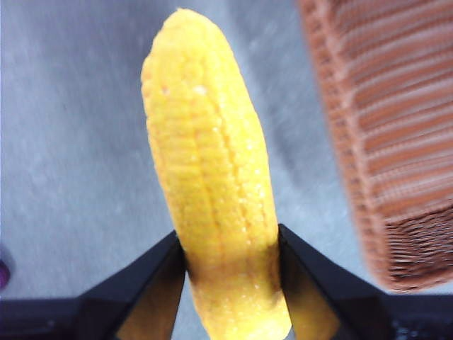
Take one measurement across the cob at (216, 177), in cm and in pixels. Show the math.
True span: about 5.4 cm
Edge pixels: (162, 189), (268, 166)
Span in the image = sqrt((268 - 162)^2 + (189 - 166)^2) = 108 px
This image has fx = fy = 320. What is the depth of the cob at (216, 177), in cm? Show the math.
Depth = focal length * true span / span in the image = 320 * 5.4 / 108 = 16.0 cm
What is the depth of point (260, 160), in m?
0.157
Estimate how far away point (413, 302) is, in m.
0.087
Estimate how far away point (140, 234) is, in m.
0.385
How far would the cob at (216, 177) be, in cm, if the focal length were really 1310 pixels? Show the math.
Depth = focal length * true span / span in the image = 1310 * 5.4 / 108 = 65.5 cm
